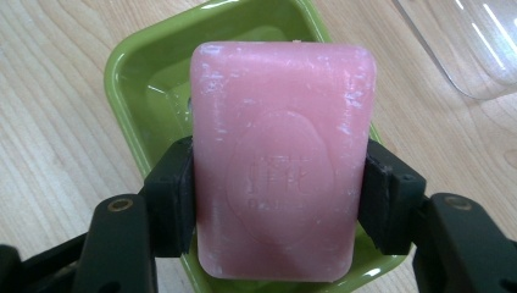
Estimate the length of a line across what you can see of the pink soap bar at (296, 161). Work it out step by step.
True size ~ 4.8 cm
Edges: (194, 158), (362, 163)
Apparent size = sqrt((362 - 194)**2 + (163 - 158)**2) = 168 px
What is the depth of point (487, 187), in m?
0.145
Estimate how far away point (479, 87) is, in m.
0.150
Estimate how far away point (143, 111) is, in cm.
11.2
